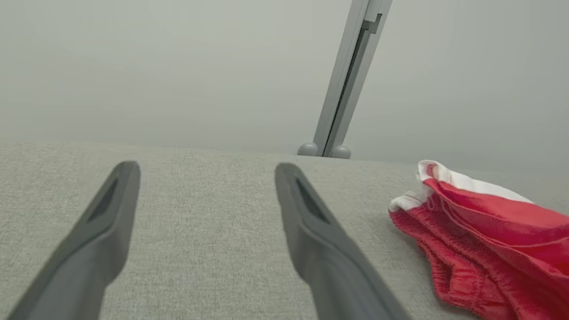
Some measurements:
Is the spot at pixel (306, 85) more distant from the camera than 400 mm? Yes.
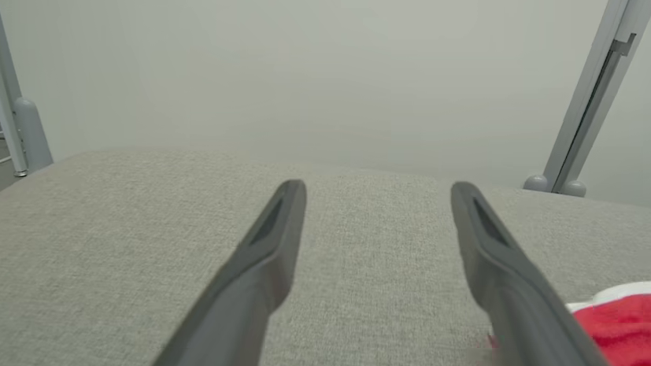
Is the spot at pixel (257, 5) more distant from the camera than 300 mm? Yes.
